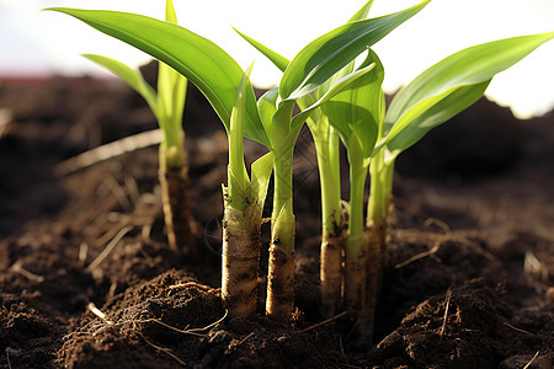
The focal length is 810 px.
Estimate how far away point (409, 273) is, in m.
0.641
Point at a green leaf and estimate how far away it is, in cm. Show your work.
Position in the image: (181, 59)
Edges: (53, 7), (267, 138)
Span in pixels = √((267 - 53)² + (138 - 7)²) = 251 px
Actual span ≈ 15.3 cm
Depth = focal length · actual span / span in pixels = 810 · 15.3 / 251 = 49.4 cm
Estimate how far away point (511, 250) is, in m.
0.787
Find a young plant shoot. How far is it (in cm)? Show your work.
Position in the image: (358, 150)
Edges: (358, 340), (368, 49)
Span in pixels = √((368 - 358)² + (340 - 49)²) = 291 px
Actual span ≈ 18.9 cm
Depth = focal length · actual span / span in pixels = 810 · 18.9 / 291 = 52.6 cm
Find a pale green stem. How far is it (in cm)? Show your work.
Position in the image: (329, 178)
Edges: (325, 122), (333, 236)
Span in pixels = √((333 - 325)² + (236 - 122)²) = 114 px
Actual span ≈ 7.7 cm
Depth = focal length · actual span / span in pixels = 810 · 7.7 / 114 = 54.7 cm
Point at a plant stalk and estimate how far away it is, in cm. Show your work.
Position in the image: (357, 238)
Edges: (355, 137), (362, 338)
Span in pixels = √((362 - 355)² + (338 - 137)²) = 201 px
Actual span ≈ 13.9 cm
Depth = focal length · actual span / span in pixels = 810 · 13.9 / 201 = 56.0 cm
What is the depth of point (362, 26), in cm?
49.2
